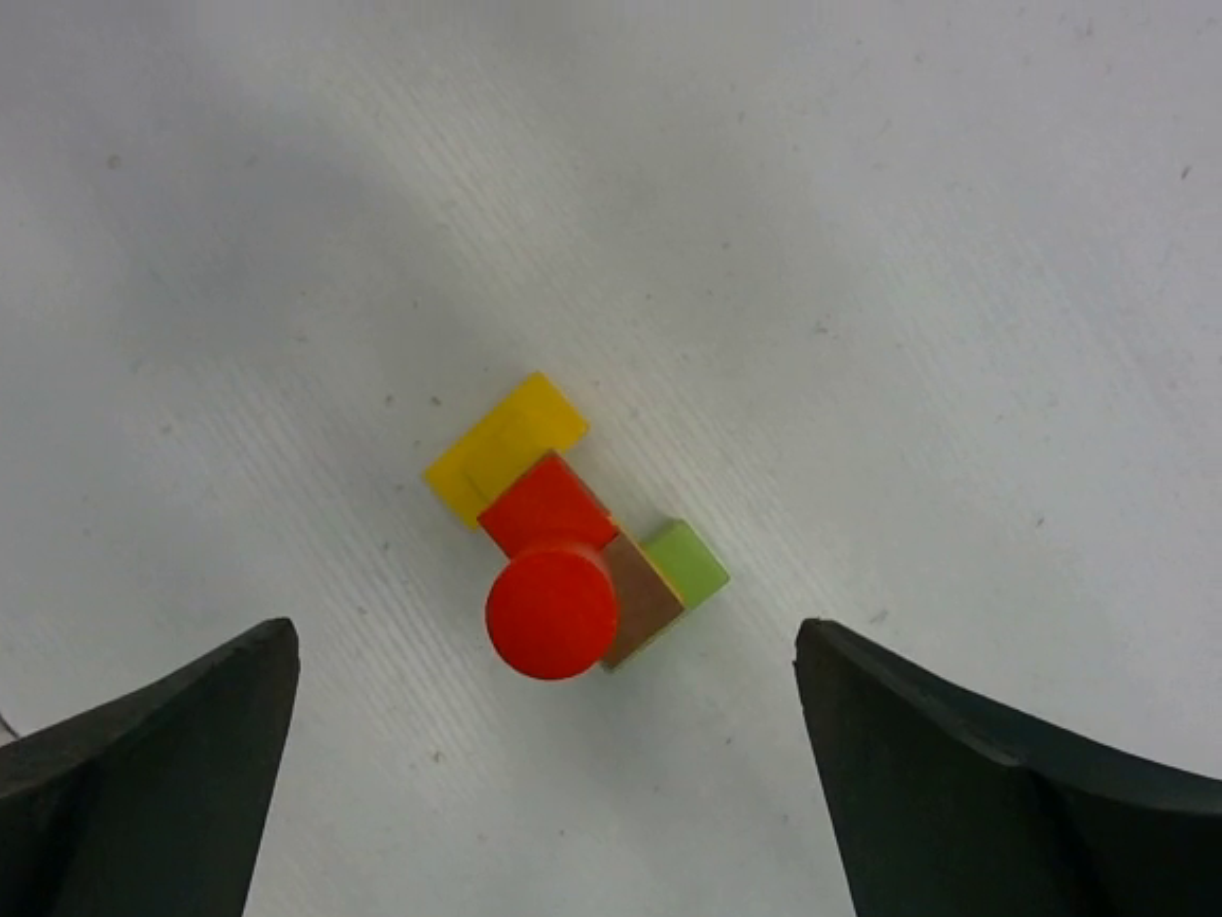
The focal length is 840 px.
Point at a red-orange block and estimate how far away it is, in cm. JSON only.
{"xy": [547, 507], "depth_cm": 20.1}
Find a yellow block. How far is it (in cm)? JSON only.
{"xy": [532, 422], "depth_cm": 25.3}
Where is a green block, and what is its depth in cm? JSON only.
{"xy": [674, 549], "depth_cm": 25.8}
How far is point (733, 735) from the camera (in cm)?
28.6
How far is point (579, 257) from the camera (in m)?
0.274
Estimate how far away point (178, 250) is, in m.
0.273
